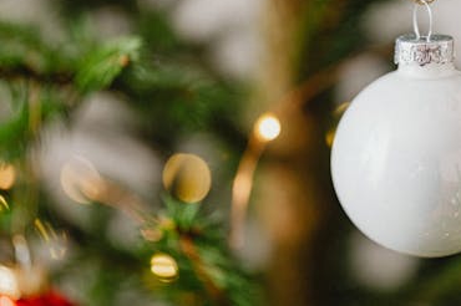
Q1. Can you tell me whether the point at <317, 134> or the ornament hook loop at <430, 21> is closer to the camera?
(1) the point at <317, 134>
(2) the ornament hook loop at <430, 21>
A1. 2

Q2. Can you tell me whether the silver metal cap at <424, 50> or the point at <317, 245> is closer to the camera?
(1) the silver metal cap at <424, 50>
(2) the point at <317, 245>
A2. 1

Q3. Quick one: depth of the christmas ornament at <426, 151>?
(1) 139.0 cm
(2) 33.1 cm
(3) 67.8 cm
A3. 2

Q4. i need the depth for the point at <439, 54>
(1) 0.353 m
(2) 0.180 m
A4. 1

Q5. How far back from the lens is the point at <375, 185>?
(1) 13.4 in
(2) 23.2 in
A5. 1

